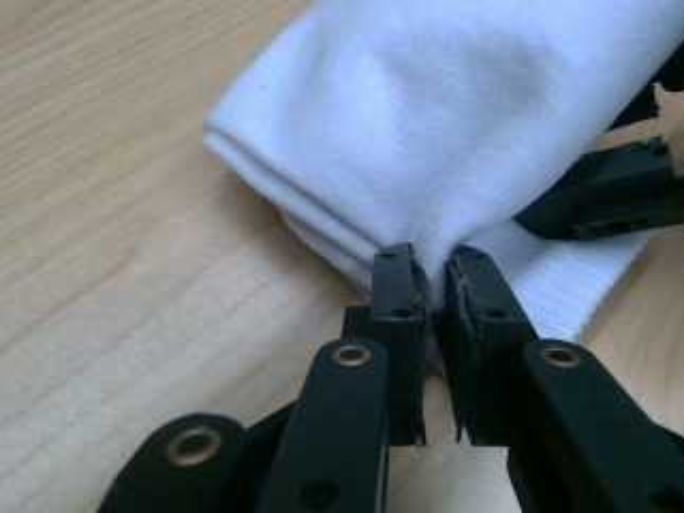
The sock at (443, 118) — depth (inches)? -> around 3.4 inches
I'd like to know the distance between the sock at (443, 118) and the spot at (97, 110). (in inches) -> around 4.0 inches
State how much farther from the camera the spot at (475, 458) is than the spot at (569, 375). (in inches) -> around 1.6 inches
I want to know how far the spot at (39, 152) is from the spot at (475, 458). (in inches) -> around 5.3 inches
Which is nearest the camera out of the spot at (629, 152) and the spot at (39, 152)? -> the spot at (629, 152)
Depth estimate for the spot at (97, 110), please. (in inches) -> around 5.4 inches
